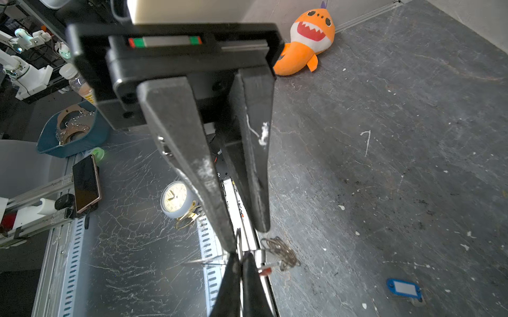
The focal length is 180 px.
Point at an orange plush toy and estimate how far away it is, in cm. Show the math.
Pixel: (313, 29)
Edges: (290, 31), (322, 51)
Size in the image = √((322 - 290)² + (51 - 31)²) = 38 px
Actual size ≈ 11.1 cm
Depth = focal length · actual size / size in the image = 180 · 11.1 / 38 = 52.6 cm
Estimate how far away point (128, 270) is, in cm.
42.6
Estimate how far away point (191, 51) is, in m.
0.08
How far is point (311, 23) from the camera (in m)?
0.50
